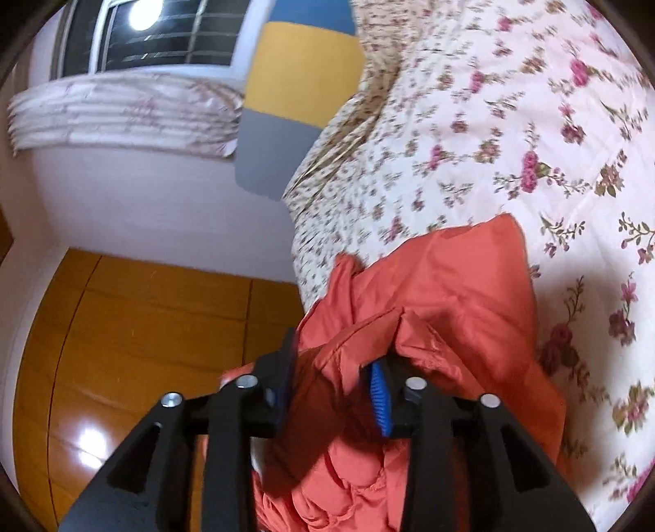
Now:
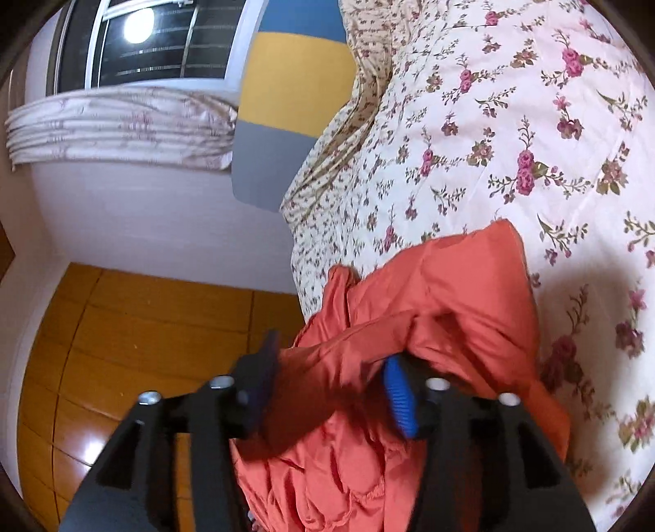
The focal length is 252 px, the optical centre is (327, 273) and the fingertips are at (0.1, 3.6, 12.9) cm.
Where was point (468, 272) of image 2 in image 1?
[475, 259]
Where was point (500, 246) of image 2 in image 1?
[503, 238]
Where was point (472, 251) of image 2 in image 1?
[477, 242]
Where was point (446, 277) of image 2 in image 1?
[455, 263]
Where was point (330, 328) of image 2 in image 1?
[335, 314]
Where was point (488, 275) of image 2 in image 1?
[491, 264]
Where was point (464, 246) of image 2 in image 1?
[469, 237]
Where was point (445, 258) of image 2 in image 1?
[451, 247]
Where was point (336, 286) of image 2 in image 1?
[341, 274]
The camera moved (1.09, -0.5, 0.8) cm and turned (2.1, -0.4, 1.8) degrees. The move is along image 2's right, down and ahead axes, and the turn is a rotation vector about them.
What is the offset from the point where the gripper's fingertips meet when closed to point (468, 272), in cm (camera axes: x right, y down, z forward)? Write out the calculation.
In image 1: (475, 259)
Lens distortion: too large to triangulate
Depth: about 12.9 cm
Right of the camera: about 8.1 cm
Down from the camera: about -0.1 cm
From the fingertips = (right, down, depth) - fingertips = (8.1, -0.1, 12.9) - (0.1, 3.6, 12.9) = (8.0, -3.7, 0.0) cm
Between the fingers? no
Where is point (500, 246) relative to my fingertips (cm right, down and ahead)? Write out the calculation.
In image 1: (503, 238)
Lens distortion: too large to triangulate
Depth: about 12.0 cm
Right of the camera: about 10.1 cm
Down from the camera: about -1.6 cm
From the fingertips = (right, down, depth) - fingertips = (10.1, -1.6, 12.0) - (0.1, 3.6, 12.9) = (10.0, -5.2, -0.9) cm
Between the fingers? no
